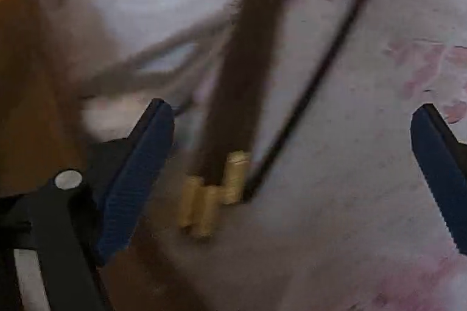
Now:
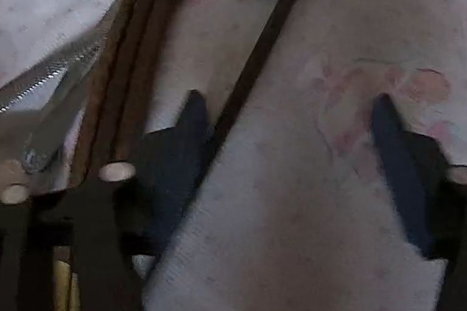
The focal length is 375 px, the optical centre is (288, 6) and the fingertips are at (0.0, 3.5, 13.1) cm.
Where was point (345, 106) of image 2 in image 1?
[406, 66]
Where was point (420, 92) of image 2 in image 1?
[458, 60]
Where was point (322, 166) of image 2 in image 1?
[392, 102]
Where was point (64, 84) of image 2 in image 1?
[194, 53]
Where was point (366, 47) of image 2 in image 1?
[418, 31]
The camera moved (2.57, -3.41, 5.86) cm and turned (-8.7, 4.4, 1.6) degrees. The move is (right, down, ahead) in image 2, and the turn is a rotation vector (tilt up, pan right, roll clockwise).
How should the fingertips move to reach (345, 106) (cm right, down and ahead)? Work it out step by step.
Same point in image 1: (406, 66)
Lens distortion: small
Without the rotation = (406, 66) rotated by (8.7, -4.4, -1.6) degrees = (375, 5)
Shift in y = 5 - 106 = -101 px
Pixels from centre = 5 - 6 = -1 px
Depth = (focal length × move down - pixels from centre × move ahead) / shift = (375 × (-3.41) - (-1) × 5.86) / (-101) = (-1278.75 - (-5.86)) / (-101) = -1272.89 / (-101) = 12.6 cm
Right of the camera ≈ 2.0 cm
Down from the camera ≈ 3.5 cm
Offset = (right, down, depth) - fingertips = (2.0, 3.5, 12.6) - (0.0, 3.5, 13.1) = (2.0, 0.0, -0.5) cm
Between the fingers? yes
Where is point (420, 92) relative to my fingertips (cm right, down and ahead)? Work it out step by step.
Same point in image 1: (458, 60)
Lens distortion: significant, but it mostly cancels in the depth
Without the rotation = (458, 60) rotated by (8.7, -4.4, -1.6) degrees = (424, -2)
Shift in y = -2 - 92 = -94 px
Pixels from centre = -2 - 6 = -8 px
Depth = (focal length × move down - pixels from centre × move ahead) / shift = (375 × (-3.41) - (-8) × 5.86) / (-94) = (-1278.75 - (-46.88)) / (-94) = -1231.87 / (-94) = 13.1 cm
Right of the camera ≈ 4.9 cm
Down from the camera ≈ 3.2 cm
Offset = (right, down, depth) - fingertips = (4.9, 3.2, 13.1) - (0.0, 3.5, 13.1) = (4.9, -0.3, 0.0) cm
Between the fingers? maybe
